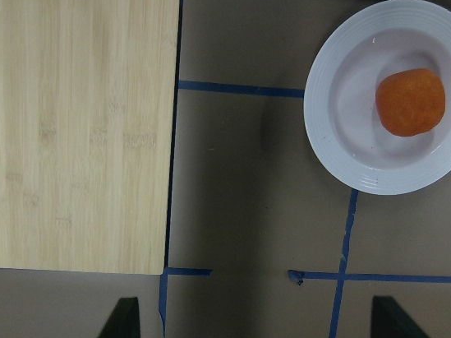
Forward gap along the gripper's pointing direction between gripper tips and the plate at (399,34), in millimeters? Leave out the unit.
295
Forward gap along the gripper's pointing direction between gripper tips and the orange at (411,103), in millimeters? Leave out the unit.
262
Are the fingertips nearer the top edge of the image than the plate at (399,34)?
no
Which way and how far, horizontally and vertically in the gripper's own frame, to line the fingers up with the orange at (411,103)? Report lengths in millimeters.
192 to the right and 103 up
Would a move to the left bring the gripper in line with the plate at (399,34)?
no
